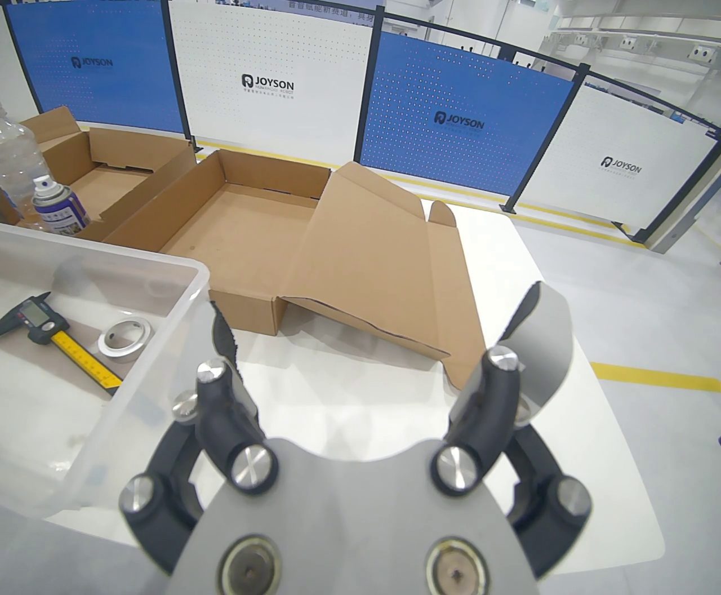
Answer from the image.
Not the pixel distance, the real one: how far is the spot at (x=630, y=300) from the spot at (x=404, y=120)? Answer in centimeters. 209 centimeters
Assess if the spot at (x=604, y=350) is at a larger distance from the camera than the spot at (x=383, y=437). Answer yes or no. yes
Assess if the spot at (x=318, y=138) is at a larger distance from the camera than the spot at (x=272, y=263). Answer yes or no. yes
